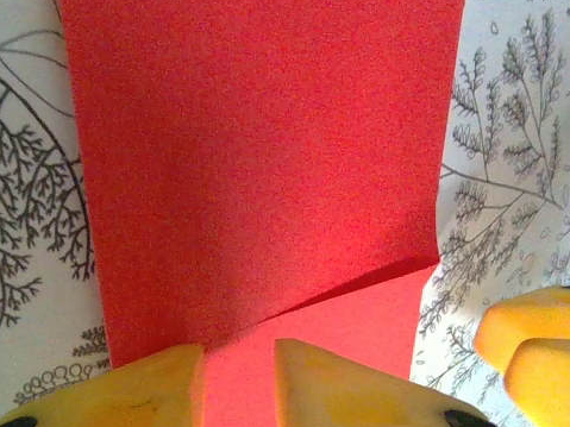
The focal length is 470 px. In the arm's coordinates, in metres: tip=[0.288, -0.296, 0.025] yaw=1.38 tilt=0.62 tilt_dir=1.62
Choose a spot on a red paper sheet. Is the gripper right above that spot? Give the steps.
Red paper sheet: at (263, 54)
Spot straight below the gripper: (218, 344)
Offset right in the picture ≈ 0.011 m
Offset up in the picture ≈ 0.059 m
Picture right, in the arm's axes = (cos(yaw), sin(yaw)) = (cos(1.38), sin(1.38)) = (0.190, 0.982)
Picture up, in the arm's axes = (-sin(yaw), cos(yaw)) = (-0.982, 0.190)
Move = offset right · picture right + offset up · picture up = 0.011 · (0.190, 0.982) + 0.059 · (-0.982, 0.190) = (-0.056, 0.022) m
Goal = tip + move = (0.288, -0.296) + (-0.056, 0.022) = (0.232, -0.274) m
Length of the move = √((-0.056)² + 0.022²) = 0.060 m
Lined up (within 0.02 m)? 0.060 ≥ 0.02, so no
